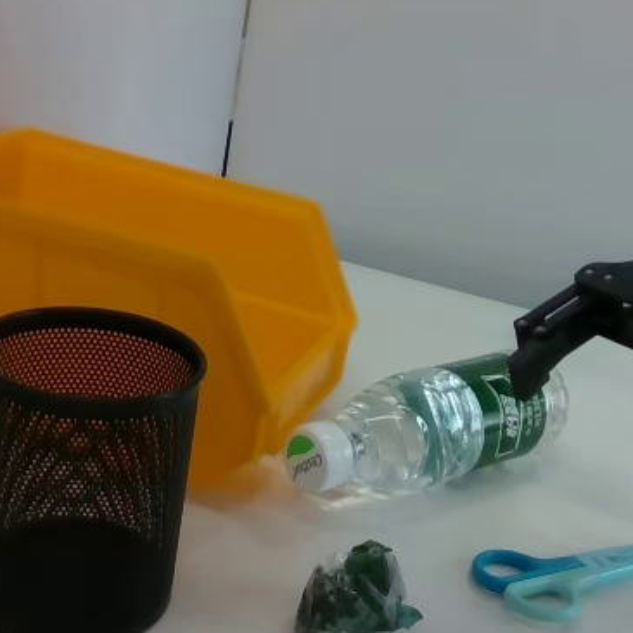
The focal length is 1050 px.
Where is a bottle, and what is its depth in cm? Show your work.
Position in the image: (429, 428)
Endpoints: (414, 371), (440, 484)
Apparent size = √((440 - 414)² + (484 - 371)²) = 116 px
Physical size ≈ 5.8 cm
Distance = focal length × physical size / apparent size = 1050 × 5.8 / 116 = 52.5 cm
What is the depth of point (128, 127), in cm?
75.0
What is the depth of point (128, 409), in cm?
34.8
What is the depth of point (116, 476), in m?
0.363
